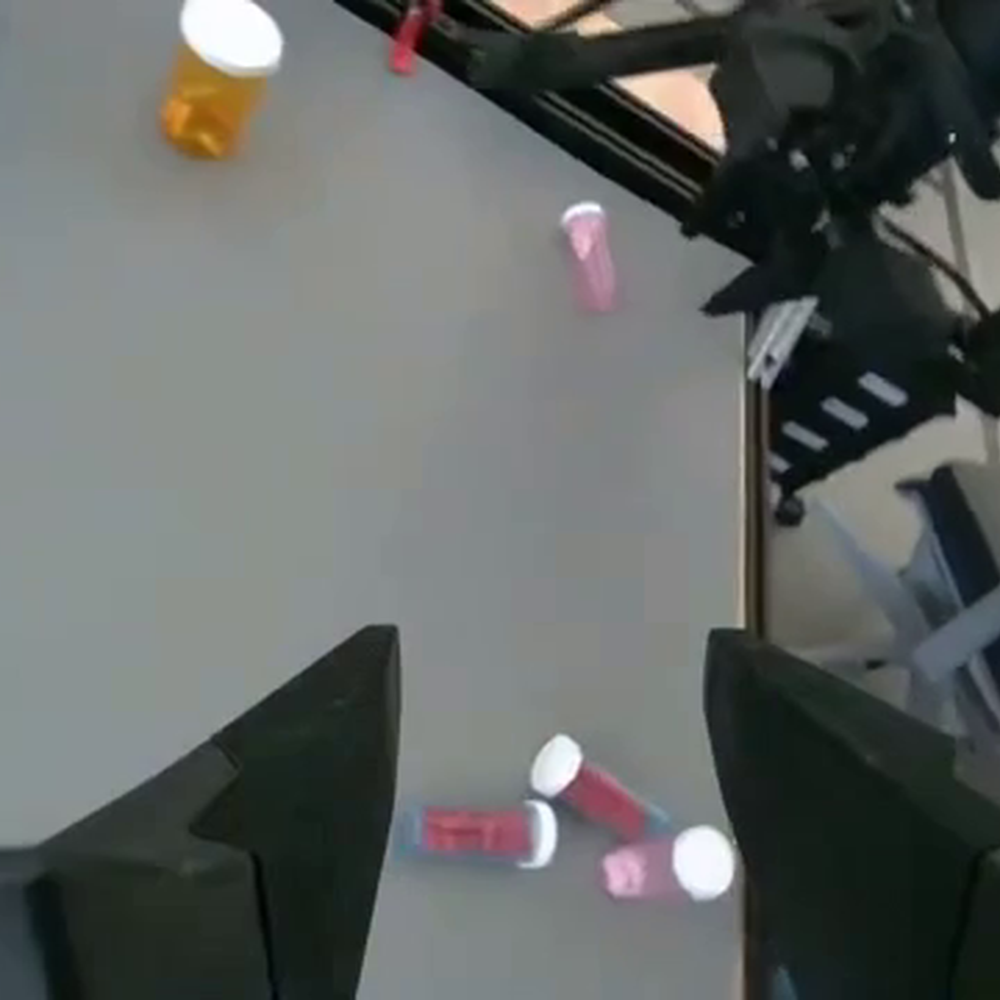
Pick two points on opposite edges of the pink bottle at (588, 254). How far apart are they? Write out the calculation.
Actual size ≈ 7.1 cm
Endpoints: (581, 203), (598, 313)
Apparent size = √((598 − 581)² + (313 − 203)²) = 111 px
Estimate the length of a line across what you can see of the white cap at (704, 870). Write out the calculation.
Actual size ≈ 2.8 cm
Endpoints: (704, 826), (704, 901)
Apparent size = 901 − 826 = 75 px
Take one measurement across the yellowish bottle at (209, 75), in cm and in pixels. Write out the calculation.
Actual size ≈ 4.2 cm
Endpoints: (172, 68), (265, 87)
Apparent size = √((265 − 172)² + (87 − 68)²) = 95 px
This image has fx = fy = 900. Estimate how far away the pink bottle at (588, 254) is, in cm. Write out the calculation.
Depth = focal length × actual size ÷ apparent size = 900 × 7.1 ÷ 111 = 57.6 cm
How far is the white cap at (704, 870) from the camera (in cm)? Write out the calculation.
Depth = focal length × actual size ÷ apparent size = 900 × 2.8 ÷ 75 = 33.6 cm
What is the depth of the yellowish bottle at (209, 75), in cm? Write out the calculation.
Depth = focal length × actual size ÷ apparent size = 900 × 4.2 ÷ 95 = 39.8 cm
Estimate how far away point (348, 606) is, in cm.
39.0
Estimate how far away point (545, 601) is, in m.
0.44
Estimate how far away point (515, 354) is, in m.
0.50
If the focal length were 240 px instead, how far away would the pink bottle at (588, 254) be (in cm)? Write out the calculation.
Depth = focal length × actual size ÷ apparent size = 240 × 7.1 ÷ 111 = 15.4 cm
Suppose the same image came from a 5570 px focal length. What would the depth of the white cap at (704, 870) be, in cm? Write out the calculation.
Depth = focal length × actual size ÷ apparent size = 5570 × 2.8 ÷ 75 = 207.9 cm
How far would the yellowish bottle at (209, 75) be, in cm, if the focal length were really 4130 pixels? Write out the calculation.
Depth = focal length × actual size ÷ apparent size = 4130 × 4.2 ÷ 95 = 182.6 cm
